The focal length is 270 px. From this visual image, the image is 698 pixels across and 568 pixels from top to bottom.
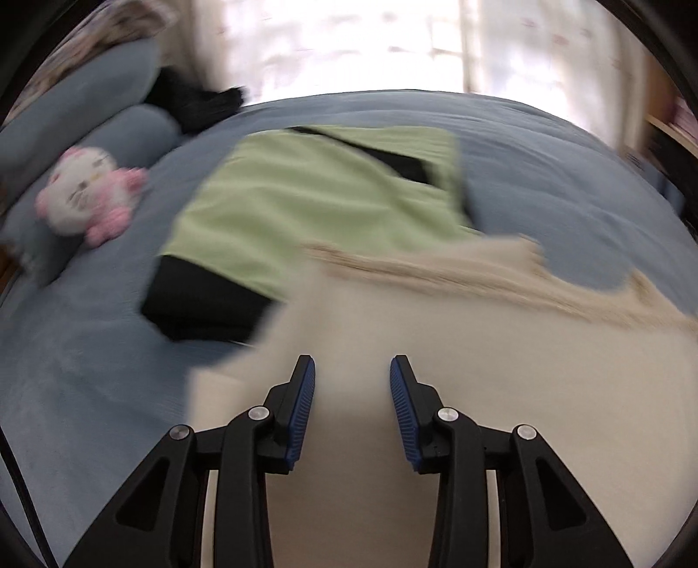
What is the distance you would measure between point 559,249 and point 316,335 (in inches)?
9.70

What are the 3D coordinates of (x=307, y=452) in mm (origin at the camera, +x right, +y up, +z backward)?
(-18, -70, -105)

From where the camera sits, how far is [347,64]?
0.735 m

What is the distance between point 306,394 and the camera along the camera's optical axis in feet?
0.313

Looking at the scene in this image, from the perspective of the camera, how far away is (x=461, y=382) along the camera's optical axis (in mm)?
112

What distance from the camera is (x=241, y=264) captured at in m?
0.179

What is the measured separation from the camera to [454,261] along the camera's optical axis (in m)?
0.141

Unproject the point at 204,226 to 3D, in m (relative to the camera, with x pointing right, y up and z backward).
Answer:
(-0.119, 0.057, -0.195)

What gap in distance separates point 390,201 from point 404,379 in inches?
6.21

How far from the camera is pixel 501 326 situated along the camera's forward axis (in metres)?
0.124

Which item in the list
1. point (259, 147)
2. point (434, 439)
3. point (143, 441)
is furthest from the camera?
point (259, 147)

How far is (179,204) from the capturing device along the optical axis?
32.2 centimetres

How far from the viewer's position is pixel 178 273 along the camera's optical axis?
0.166 metres

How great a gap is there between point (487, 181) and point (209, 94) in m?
1.011

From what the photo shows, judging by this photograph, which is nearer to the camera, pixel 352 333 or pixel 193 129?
pixel 352 333

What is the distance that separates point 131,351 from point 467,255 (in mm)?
273

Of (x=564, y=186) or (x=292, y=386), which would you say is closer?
(x=292, y=386)

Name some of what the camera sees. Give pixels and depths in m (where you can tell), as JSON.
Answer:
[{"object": "blue bed", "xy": [545, 166], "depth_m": 0.317}, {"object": "pink-and-white plush toy", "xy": [87, 197]}, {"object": "cream knitted garment", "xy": [480, 372], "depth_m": 0.113}]
